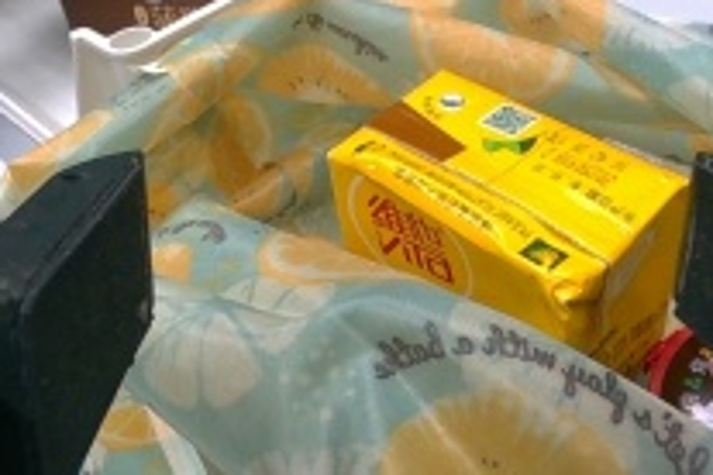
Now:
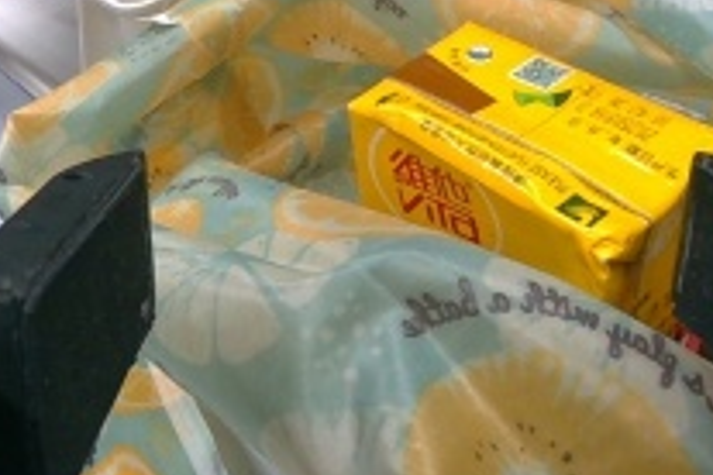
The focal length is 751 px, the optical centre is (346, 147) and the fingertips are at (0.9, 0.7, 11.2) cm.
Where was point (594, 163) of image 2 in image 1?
[556, 208]
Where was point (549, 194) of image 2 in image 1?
[513, 239]
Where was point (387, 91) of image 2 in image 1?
[364, 139]
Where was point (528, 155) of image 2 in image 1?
[494, 201]
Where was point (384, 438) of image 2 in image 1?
out of view
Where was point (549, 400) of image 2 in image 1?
[510, 437]
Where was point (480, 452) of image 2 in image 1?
out of view
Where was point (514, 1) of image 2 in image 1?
[490, 43]
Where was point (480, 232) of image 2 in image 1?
[453, 273]
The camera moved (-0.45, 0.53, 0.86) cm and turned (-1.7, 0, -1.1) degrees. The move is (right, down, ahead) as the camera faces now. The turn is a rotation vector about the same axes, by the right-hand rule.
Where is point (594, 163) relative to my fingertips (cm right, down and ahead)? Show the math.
Match in image 1: (556, 208)
Lens distortion: small
Corrected for the turn = (556, 208) rotated by (1.7, 0, 1.1) degrees = (555, 190)
Disparity in x = 555 - 594 = -39 px
Pixels from centre = 555 - 346 = 209 px
Depth = (focal length * move right - pixels from centre * move ahead) / disparity = (751 * (-0.45) - 209 * 0.86) / (-39) = (-337.95 - 179.74) / (-39) = -517.69 / (-39) = 13.3 cm
Right of the camera = (x - centre x) * depth / focal length = (594 - 346) * 13.3 / 751 = 4.4 cm
Down from the camera = (y - centre y) * depth / focal length = (163 - 147) * 13.3 / 751 = 0.3 cm
From the fingertips = (right, down, depth) - fingertips = (4.4, 0.3, 13.3) - (0.9, 0.7, 11.2) = (3.5, -0.4, 2.1) cm
Would the fingertips close on that exact spot? no
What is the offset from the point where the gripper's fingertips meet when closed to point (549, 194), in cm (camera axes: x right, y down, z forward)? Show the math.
Match in image 1: (513, 239)
Lens distortion: small
Corrected for the turn = (513, 239) rotated by (1.7, 0, 1.1) degrees = (511, 220)
Disparity in x = 511 - 549 = -38 px
Pixels from centre = 511 - 346 = 165 px
Depth = (focal length * move right - pixels from centre * move ahead) / disparity = (751 * (-0.45) - 165 * 0.86) / (-38) = (-337.95 - 141.9) / (-38) = -479.85 / (-38) = 12.6 cm
Right of the camera = (x - centre x) * depth / focal length = (549 - 346) * 12.6 / 751 = 3.4 cm
Down from the camera = (y - centre y) * depth / focal length = (194 - 147) * 12.6 / 751 = 0.8 cm
From the fingertips = (right, down, depth) - fingertips = (3.4, 0.8, 12.6) - (0.9, 0.7, 11.2) = (2.5, 0.1, 1.4) cm
Would the fingertips close on that exact spot? maybe
